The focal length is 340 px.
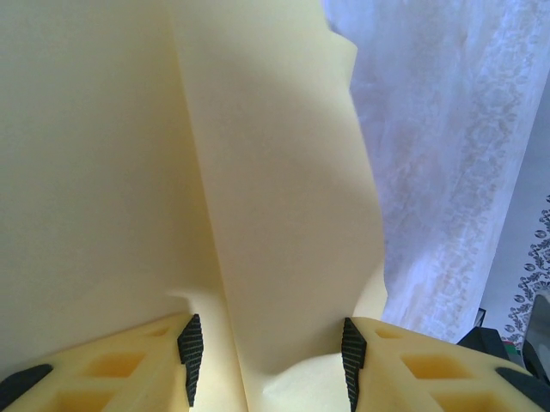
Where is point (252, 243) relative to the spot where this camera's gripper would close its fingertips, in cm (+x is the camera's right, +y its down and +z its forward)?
(-0.6, -2.4, 0.5)

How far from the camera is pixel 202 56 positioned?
0.076m

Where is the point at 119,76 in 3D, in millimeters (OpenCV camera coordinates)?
(-29, -26, 65)

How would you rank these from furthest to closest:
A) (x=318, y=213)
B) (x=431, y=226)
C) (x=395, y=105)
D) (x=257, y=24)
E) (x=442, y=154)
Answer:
(x=431, y=226), (x=442, y=154), (x=395, y=105), (x=318, y=213), (x=257, y=24)

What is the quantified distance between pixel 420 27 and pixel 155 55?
13.3cm

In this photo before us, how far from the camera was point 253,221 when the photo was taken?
0.097 m

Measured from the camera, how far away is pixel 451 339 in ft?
1.402

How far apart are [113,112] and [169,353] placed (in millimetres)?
51

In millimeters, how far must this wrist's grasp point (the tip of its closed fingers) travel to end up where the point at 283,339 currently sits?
16

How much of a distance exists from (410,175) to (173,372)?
0.158 m

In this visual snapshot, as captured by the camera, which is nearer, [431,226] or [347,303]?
[347,303]

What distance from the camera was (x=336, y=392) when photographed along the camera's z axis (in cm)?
12.3

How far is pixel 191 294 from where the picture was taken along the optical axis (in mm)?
91

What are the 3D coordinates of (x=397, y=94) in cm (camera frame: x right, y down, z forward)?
(5.7, -5.1, 15.1)

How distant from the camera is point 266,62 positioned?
0.292ft

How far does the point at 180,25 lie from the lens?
0.071 metres

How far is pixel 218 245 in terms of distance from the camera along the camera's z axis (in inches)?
3.69

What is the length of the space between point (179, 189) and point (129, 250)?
0.018 meters

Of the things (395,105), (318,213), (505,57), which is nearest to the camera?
(318,213)

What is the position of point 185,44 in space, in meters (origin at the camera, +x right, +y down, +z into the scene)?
(-0.018, -0.036, 0.073)

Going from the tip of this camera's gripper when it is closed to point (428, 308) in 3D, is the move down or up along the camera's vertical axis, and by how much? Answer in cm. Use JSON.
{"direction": "down", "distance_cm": 5.4}

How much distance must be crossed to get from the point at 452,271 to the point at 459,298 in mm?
90

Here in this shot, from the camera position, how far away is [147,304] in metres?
0.083

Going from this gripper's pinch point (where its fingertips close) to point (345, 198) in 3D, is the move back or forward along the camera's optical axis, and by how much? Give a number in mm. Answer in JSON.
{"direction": "forward", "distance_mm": 21}

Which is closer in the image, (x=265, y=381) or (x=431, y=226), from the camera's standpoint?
(x=265, y=381)

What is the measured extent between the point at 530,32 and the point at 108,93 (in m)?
0.393
